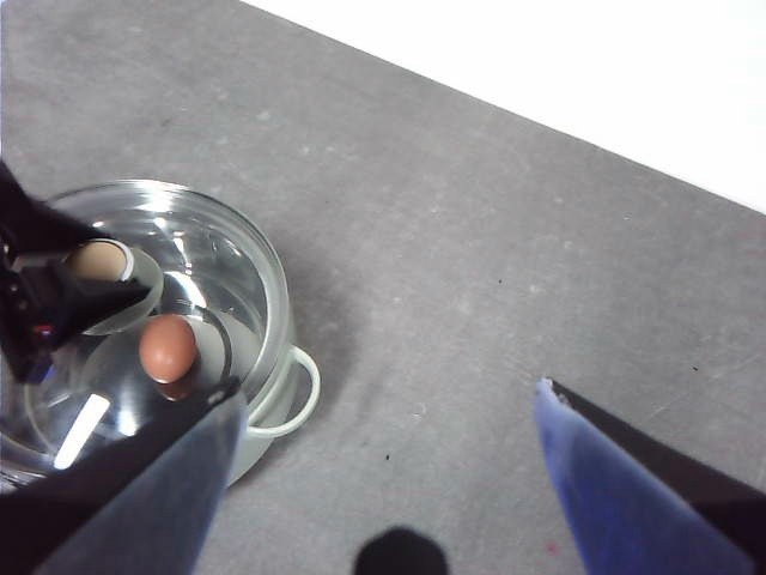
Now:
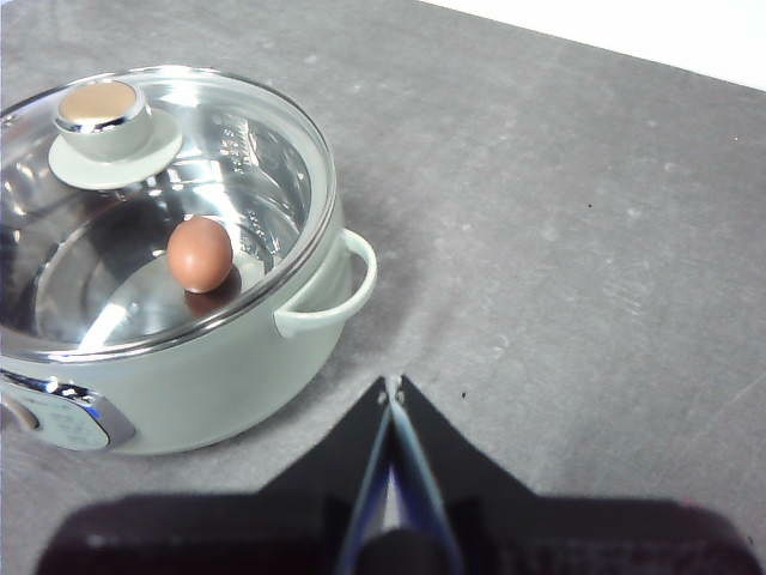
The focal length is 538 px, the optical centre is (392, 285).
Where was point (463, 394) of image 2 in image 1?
[387, 457]
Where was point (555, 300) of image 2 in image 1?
[466, 370]
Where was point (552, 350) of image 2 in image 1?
[459, 416]
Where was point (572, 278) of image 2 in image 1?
[480, 350]
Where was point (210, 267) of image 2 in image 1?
[178, 363]
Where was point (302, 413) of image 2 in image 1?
[255, 475]
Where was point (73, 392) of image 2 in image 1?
hidden
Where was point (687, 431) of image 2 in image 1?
[555, 486]
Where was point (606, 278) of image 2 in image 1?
[507, 351]
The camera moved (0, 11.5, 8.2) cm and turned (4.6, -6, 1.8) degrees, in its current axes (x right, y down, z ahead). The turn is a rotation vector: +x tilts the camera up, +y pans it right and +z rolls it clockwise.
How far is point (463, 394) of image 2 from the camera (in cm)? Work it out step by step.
In image 1: (387, 457)
Lens distortion: small
Without the rotation = (387, 457) rotated by (-4.6, 6, -1.8) degrees = (451, 506)
Parallax in y = 506 − 394 = 112 px
Pixels from centre = 506 − 285 = 221 px
Depth = (focal length × move down − pixels from centre × move ahead) ÷ parallax = (538 × 11.5 − 221 × 8.2) ÷ 112 = (6187 − 1812.2) ÷ 112 = 4374.8 ÷ 112 = 39.1 cm
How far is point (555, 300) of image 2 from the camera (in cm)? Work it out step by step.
In image 1: (466, 370)
Lens distortion: small
Without the rotation = (466, 370) rotated by (-4.6, 6, -1.8) degrees = (530, 414)
Parallax in y = 414 − 300 = 114 px
Pixels from centre = 414 − 285 = 129 px
Depth = (focal length × move down − pixels from centre × move ahead) ÷ parallax = (538 × 11.5 − 129 × 8.2) ÷ 114 = (6187 − 1057.8) ÷ 114 = 5129.2 ÷ 114 = 45.0 cm
